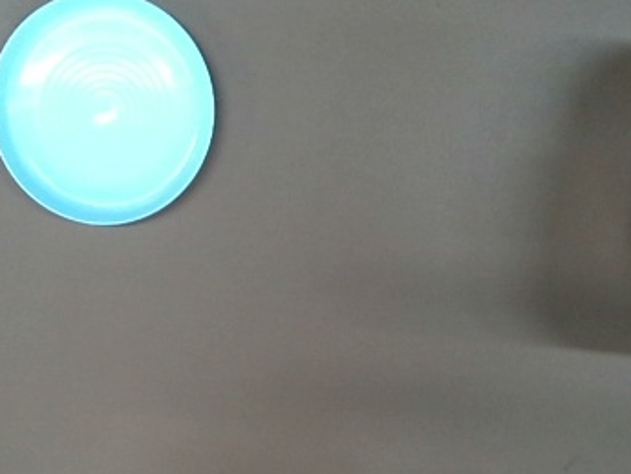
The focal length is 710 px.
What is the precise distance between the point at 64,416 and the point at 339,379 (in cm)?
25.4

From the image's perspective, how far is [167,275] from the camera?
2.007 ft

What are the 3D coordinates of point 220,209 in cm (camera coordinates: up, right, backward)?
(2.3, -8.3, -61.0)

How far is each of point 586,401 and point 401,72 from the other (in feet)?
1.10

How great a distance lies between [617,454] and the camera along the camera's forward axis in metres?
0.67

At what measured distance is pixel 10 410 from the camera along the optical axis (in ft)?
2.00

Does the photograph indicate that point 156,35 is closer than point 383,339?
Yes

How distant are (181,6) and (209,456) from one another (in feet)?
1.29

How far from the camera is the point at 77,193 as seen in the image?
1.939ft

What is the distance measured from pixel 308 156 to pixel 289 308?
13.1 centimetres

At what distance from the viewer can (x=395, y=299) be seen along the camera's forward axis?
0.63 m

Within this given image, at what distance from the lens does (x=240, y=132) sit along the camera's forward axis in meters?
0.60

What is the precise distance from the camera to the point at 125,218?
588 millimetres

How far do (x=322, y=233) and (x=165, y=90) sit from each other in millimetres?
178

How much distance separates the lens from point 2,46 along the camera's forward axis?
0.58 meters

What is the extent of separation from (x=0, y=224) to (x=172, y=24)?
0.22 metres

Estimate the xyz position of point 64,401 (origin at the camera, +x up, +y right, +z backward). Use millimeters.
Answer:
(-150, -229, -615)

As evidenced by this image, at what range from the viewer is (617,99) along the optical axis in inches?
24.86

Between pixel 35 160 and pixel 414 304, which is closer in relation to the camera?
pixel 35 160

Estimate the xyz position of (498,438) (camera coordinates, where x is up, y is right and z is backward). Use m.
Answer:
(-0.185, 0.166, -0.659)

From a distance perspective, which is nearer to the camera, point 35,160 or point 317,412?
point 35,160
